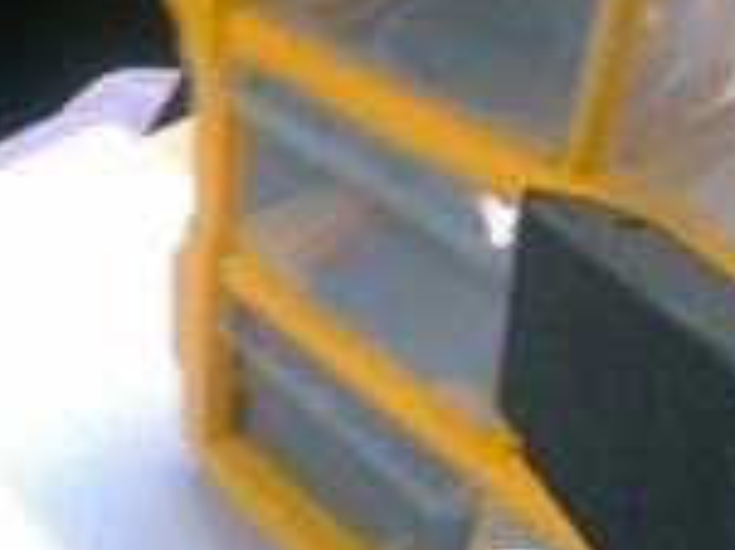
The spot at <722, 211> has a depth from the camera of 24.7 centimetres.
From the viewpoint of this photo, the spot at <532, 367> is 10.5 centimetres away.
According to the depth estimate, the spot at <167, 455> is 46.0 centimetres from the camera.
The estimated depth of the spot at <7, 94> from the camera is 143.4 centimetres.
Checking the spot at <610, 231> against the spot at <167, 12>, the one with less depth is the spot at <610, 231>.
